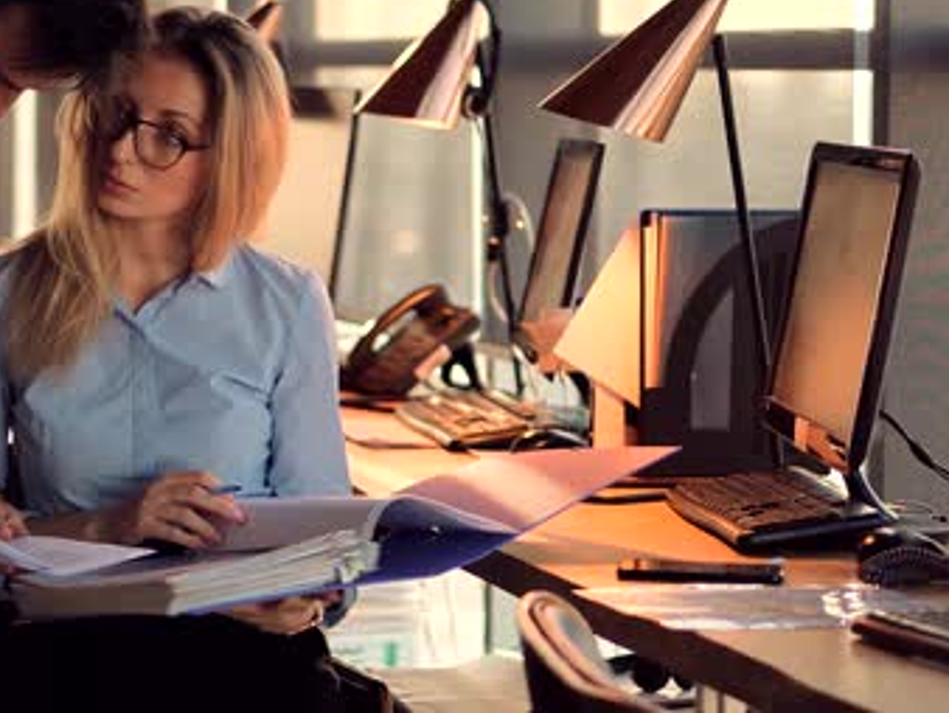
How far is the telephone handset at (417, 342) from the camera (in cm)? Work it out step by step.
Edge pixels: (345, 392), (450, 298)
True size ≈ 24.4 cm
Size in the image = √((450 − 345)² + (392 − 298)²) = 141 px
Focal length ≈ 2510 px
Depth = focal length × true size ÷ size in the image = 2510 × 24.4 ÷ 141 = 434.4 cm
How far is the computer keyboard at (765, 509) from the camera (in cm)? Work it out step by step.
Edge pixels: (693, 525), (884, 506)
True size ≈ 22.0 cm
Size in the image = √((884 − 693)² + (525 − 506)²) = 192 px
Depth = focal length × true size ÷ size in the image = 2510 × 22.0 ÷ 192 = 287.6 cm
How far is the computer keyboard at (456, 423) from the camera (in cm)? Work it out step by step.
Edge pixels: (401, 420), (531, 420)
True size ≈ 19.8 cm
Size in the image = 531 − 401 = 130 px
Depth = focal length × true size ÷ size in the image = 2510 × 19.8 ÷ 130 = 382.3 cm
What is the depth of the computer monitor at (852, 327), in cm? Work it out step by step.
Edge pixels: (879, 146), (820, 464)
True size ≈ 35.9 cm
Size in the image = √((879 − 820)² + (464 − 146)²) = 323 px
Depth = focal length × true size ÷ size in the image = 2510 × 35.9 ÷ 323 = 279.0 cm
